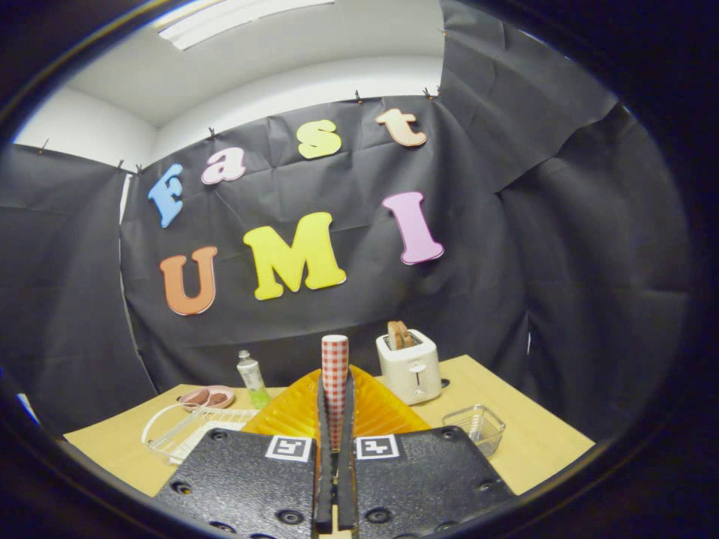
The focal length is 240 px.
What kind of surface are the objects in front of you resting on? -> A light wooden tabletop
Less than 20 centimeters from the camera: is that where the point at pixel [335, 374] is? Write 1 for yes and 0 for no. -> 1
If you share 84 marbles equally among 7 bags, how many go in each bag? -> Each bag gets 12 marbles.
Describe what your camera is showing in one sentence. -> A black gripper holds a red-and-white checked object over a table with a white toaster, a bottle and wire baskets, in front of black curtains with colorful letters spelling "Fast UMI".
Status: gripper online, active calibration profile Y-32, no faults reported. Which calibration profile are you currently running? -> The active calibration profile is Y-32.
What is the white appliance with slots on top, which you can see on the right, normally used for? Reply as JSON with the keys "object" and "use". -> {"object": "toaster", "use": "toasting slices of bread"}
